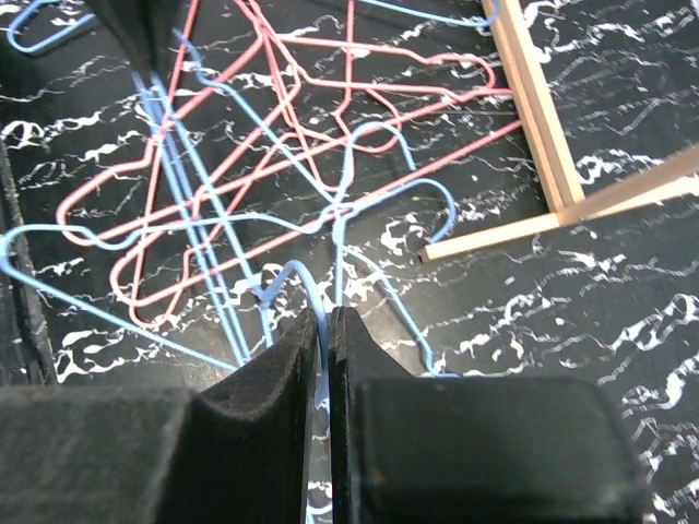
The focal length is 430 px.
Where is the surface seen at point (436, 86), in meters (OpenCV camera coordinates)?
(0.084, -0.176, 0.420)

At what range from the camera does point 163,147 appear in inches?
15.55

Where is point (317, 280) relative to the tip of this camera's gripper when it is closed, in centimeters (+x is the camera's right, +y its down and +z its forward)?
(-2.2, -0.4, 24.2)

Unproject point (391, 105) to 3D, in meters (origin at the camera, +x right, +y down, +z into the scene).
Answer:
(0.040, -0.155, 0.414)

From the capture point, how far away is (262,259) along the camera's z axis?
15.39 inches

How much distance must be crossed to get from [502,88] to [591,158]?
0.363 feet

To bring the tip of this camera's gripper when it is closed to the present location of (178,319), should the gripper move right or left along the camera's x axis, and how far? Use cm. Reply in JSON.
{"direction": "left", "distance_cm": 14.5}

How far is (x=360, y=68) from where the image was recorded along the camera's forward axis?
419 mm

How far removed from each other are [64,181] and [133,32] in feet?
0.697

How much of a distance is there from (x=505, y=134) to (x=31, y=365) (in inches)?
19.05

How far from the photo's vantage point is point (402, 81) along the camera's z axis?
41.9cm

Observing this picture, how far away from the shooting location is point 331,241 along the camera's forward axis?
0.396m

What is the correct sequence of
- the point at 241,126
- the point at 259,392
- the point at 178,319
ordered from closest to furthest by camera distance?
the point at 259,392
the point at 178,319
the point at 241,126

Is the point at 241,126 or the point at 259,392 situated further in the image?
the point at 241,126

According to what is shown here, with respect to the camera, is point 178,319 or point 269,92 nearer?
point 178,319

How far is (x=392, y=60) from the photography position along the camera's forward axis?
0.421m

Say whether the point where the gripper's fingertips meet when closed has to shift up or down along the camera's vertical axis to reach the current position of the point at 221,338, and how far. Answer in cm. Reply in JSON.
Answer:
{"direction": "down", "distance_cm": 4.8}

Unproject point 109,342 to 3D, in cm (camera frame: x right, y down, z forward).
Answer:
(-21.2, 6.7, 37.5)

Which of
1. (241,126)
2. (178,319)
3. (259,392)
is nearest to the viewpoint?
(259,392)

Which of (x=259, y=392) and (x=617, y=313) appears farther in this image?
(x=617, y=313)

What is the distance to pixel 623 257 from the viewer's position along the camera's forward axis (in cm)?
40.7

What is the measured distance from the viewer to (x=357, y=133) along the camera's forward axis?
40.9 centimetres

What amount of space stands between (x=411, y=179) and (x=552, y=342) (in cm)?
19.9

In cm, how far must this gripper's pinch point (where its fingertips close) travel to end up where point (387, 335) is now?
24.6

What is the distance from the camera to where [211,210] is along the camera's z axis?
1.292 feet

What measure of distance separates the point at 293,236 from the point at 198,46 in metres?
0.210

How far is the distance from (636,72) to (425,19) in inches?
8.73
